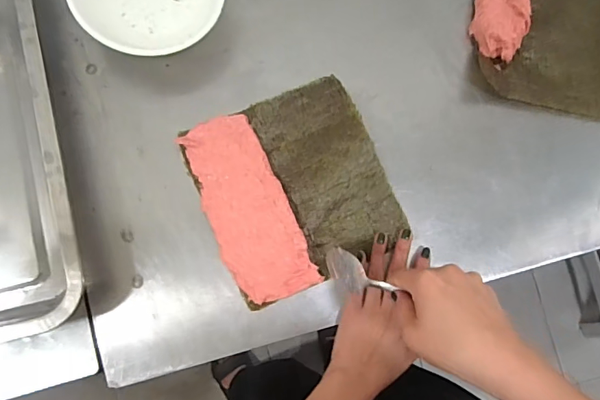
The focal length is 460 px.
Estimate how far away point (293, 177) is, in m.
0.468
